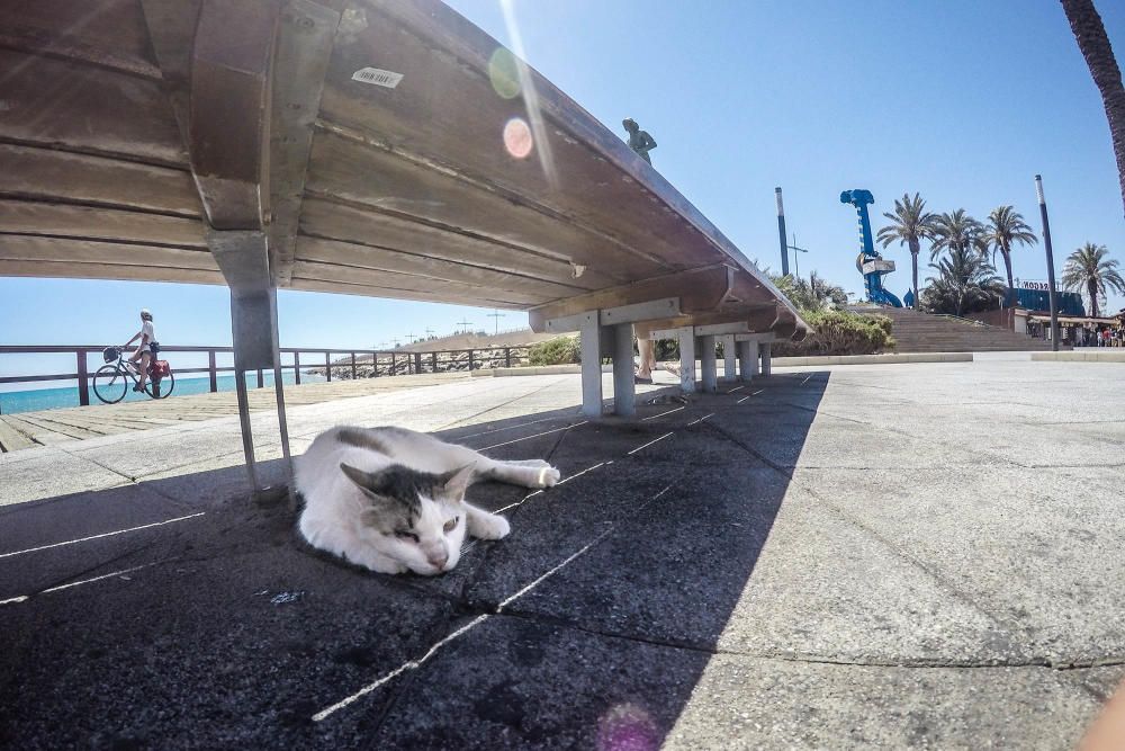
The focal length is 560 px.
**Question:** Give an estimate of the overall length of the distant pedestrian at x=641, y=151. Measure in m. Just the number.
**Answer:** 1.78

